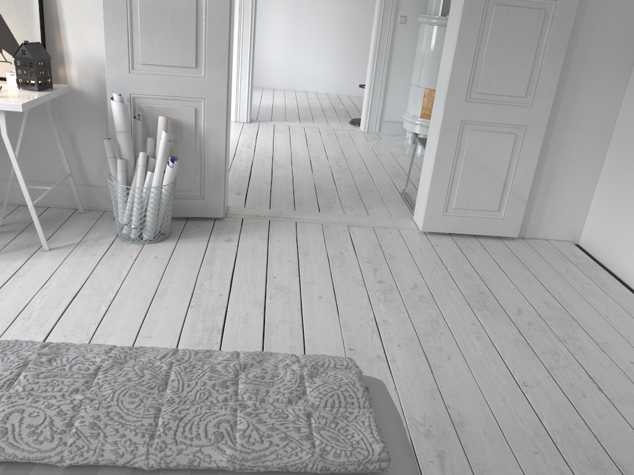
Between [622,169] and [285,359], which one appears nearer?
[285,359]

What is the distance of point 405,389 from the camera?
2.13 m

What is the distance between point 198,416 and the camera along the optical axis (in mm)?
1042

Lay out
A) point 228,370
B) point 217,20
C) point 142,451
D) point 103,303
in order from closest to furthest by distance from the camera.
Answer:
1. point 142,451
2. point 228,370
3. point 103,303
4. point 217,20

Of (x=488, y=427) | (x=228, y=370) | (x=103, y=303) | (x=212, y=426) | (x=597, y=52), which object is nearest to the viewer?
(x=212, y=426)

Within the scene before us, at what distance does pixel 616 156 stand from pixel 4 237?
3.67 m

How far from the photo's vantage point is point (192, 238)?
324cm

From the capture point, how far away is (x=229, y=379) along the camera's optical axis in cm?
115

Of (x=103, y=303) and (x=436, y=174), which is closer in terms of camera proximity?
(x=103, y=303)

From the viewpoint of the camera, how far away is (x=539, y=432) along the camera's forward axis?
77.8 inches

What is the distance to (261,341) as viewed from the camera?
2341 mm

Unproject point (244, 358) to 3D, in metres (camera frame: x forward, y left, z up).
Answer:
(1.25, 0.16, -0.28)

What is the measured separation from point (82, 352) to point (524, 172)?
9.95 ft

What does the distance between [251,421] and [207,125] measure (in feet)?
8.21

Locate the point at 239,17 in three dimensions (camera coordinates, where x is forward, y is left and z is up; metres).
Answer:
(5.91, 0.83, 2.35)

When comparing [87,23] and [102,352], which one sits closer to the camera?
[102,352]

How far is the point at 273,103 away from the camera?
25.3 feet

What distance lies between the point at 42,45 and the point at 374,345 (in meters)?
2.43

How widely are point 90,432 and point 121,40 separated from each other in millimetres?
2550

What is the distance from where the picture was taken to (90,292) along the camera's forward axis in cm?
257

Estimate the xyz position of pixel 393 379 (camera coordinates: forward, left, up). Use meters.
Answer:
(2.19, -0.30, -0.57)

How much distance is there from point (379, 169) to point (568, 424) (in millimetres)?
3295

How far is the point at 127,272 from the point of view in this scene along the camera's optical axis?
278cm
